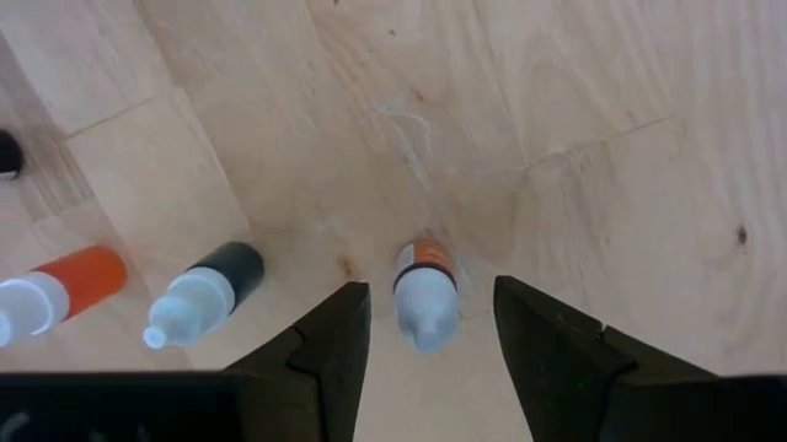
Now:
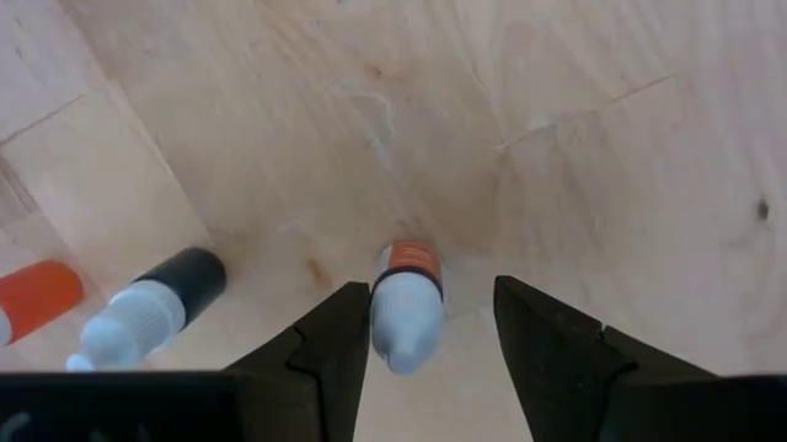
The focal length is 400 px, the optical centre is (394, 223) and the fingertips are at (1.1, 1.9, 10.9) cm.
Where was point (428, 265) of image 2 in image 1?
[445, 263]
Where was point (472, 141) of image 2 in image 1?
[498, 162]
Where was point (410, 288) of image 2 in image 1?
[430, 281]
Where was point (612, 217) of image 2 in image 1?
[614, 235]
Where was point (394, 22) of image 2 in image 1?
[438, 55]
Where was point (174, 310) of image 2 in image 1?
[227, 294]
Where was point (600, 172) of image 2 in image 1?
[606, 195]
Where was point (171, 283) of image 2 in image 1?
[223, 271]
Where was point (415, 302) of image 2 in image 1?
[434, 293]
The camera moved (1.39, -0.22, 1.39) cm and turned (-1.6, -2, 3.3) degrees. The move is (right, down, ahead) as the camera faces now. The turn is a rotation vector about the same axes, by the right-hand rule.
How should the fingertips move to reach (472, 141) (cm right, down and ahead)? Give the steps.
Same point in image 1: (498, 162)
Lens distortion: small
Corrected for the turn = (498, 162) rotated by (1.6, 2, -3.3) degrees = (510, 143)
Parallax in x = 510 - 472 = 38 px
Pixels from centre = 510 - 394 = 116 px
Depth = (focal length * move right - pixels from centre * move ahead) / parallax = (400 * 1.39 - 116 * 1.39) / 38 = (556 - 161.24) / 38 = 394.76 / 38 = 10.4 cm
Right of the camera = (x - centre x) * depth / focal length = (472 - 394) * 10.4 / 400 = 2.0 cm
Down from the camera = (y - centre y) * depth / focal length = (141 - 223) * 10.4 / 400 = -2.1 cm
Offset = (right, down, depth) - fingertips = (2.0, -2.1, 10.4) - (1.1, 1.9, 10.9) = (0.9, -4.0, -0.5) cm
Between the fingers? no
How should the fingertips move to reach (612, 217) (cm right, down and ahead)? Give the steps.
Same point in image 1: (614, 235)
Lens distortion: small
Corrected for the turn = (614, 235) rotated by (1.6, 2, -3.3) degrees = (633, 211)
Parallax in x = 633 - 612 = 21 px
Pixels from centre = 633 - 394 = 239 px
Depth = (focal length * move right - pixels from centre * move ahead) / parallax = (400 * 1.39 - 239 * 1.39) / 21 = (556 - 332.21) / 21 = 223.79 / 21 = 10.7 cm
Right of the camera = (x - centre x) * depth / focal length = (612 - 394) * 10.7 / 400 = 5.8 cm
Down from the camera = (y - centre y) * depth / focal length = (217 - 223) * 10.7 / 400 = -0.2 cm
Offset = (right, down, depth) - fingertips = (5.8, -0.2, 10.7) - (1.1, 1.9, 10.9) = (4.7, -2.1, -0.2) cm
Between the fingers? no
